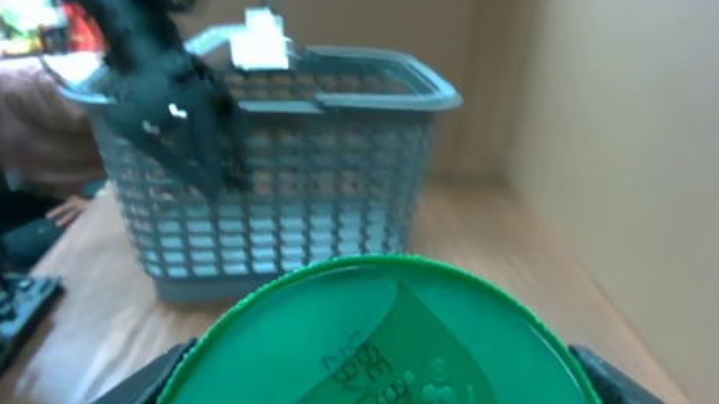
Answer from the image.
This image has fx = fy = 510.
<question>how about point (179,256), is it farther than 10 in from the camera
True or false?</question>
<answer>True.</answer>
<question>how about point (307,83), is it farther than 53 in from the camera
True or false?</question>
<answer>False.</answer>
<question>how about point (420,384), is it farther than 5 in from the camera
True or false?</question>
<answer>False.</answer>
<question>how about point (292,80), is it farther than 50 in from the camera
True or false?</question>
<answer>False.</answer>
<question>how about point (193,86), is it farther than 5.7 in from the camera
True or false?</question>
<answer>True.</answer>
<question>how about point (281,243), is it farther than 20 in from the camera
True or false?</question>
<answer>True.</answer>
